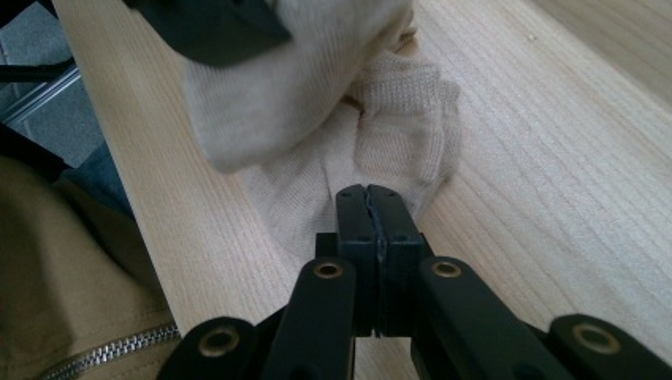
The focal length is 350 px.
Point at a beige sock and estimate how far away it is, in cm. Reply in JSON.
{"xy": [384, 143], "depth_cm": 10.5}
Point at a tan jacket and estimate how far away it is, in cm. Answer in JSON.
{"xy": [83, 300], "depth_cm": 16.4}
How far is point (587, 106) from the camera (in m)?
0.108
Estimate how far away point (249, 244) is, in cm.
12.4
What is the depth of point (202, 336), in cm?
5.2
